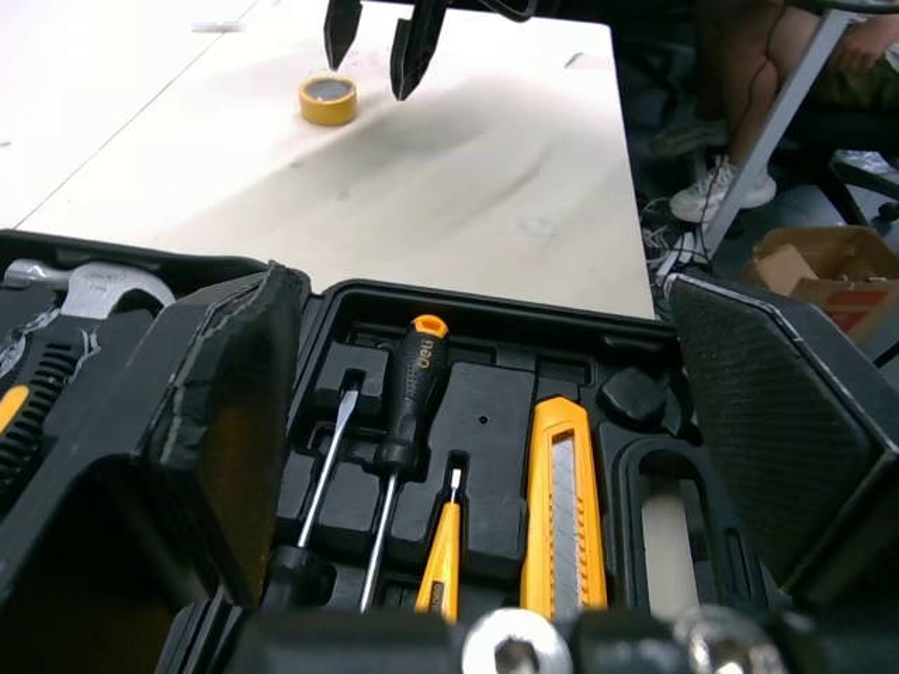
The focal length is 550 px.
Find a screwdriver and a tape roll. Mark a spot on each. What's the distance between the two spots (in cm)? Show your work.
Screwdriver: at (419, 358), depth ≈ 24.7 cm
Tape roll: at (329, 104), depth ≈ 40.9 cm
Difference across the image ≈ 19.7 cm
Depth difference = 40.9 − 24.7 = 16.2 cm
Distance = √(difference across the image² + depth difference²) = √(19.7² + 16.2²) = 25.5 cm
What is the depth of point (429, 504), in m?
0.21
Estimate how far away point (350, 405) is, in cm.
24.1
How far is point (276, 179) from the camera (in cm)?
37.6
